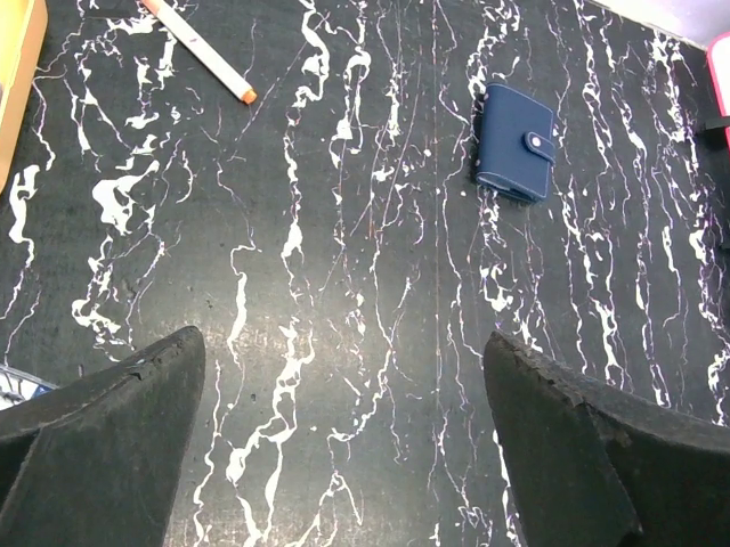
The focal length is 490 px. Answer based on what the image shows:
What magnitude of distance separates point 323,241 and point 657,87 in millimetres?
501

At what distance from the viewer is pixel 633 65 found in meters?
0.60

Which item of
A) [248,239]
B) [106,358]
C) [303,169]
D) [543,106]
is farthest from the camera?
[543,106]

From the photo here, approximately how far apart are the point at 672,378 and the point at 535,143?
0.917 ft

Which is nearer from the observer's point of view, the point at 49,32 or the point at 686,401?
the point at 49,32

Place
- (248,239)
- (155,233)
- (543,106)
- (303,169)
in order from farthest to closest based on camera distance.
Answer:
(543,106) > (303,169) > (248,239) > (155,233)

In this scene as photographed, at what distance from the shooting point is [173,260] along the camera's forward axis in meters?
0.33

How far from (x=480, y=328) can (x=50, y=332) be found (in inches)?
12.54

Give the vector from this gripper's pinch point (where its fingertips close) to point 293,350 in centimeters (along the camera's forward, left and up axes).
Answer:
(20.3, 4.4, -3.6)

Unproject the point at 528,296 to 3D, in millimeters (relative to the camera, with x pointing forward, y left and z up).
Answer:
(453, -149, -21)

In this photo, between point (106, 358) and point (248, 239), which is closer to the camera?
point (106, 358)

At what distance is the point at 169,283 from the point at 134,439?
24.7 centimetres

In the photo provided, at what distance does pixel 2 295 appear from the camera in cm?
28.6

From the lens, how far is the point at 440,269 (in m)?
0.42

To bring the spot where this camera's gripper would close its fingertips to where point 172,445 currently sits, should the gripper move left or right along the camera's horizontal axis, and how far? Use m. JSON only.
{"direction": "left", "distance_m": 0.041}

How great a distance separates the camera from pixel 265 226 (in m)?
0.36

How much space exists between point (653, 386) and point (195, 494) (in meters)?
0.44

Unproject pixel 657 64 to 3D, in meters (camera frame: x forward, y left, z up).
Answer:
(0.626, -0.367, 0.263)

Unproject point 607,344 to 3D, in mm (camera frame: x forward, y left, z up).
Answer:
(480, -234, -69)

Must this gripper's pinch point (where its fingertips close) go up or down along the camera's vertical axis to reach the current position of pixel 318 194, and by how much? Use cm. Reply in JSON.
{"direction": "up", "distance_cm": 8.2}

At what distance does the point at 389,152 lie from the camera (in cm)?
42.6

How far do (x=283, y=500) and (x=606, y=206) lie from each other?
429mm

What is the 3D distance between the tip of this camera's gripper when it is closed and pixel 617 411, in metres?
0.08

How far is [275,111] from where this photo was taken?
0.39 m

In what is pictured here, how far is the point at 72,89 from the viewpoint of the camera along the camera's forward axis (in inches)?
12.99

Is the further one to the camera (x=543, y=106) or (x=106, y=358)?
(x=543, y=106)

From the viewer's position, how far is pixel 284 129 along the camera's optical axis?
389 millimetres
